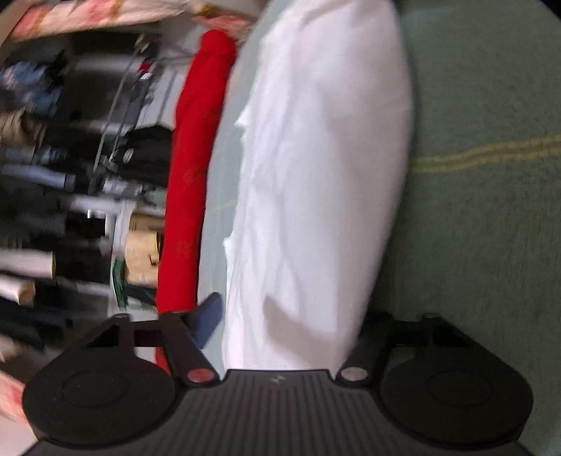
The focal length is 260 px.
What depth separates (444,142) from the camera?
0.08 metres

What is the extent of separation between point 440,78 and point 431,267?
7.9cm

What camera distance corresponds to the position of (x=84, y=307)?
74.89 inches

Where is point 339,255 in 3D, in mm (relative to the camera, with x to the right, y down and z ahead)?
(29, 9, 121)

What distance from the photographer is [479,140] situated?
0.07 metres

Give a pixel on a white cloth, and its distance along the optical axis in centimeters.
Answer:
[315,182], 14.3 centimeters

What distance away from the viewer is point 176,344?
7.2 cm

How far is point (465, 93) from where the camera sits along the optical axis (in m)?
0.07

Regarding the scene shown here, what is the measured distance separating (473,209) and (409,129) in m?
0.05

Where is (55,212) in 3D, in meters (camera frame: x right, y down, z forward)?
(-1.528, -0.168, 1.305)

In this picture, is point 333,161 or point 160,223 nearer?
point 333,161

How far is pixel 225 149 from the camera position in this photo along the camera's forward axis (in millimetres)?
496

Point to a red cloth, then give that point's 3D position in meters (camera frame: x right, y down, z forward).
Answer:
(191, 182), at (-0.222, -0.139, 0.638)

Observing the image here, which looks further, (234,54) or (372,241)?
(234,54)

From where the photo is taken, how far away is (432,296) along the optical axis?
0.263 ft

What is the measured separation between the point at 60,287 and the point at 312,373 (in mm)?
2724

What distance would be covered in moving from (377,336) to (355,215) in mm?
57

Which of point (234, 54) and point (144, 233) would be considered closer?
point (234, 54)

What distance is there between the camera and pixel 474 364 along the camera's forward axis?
50mm
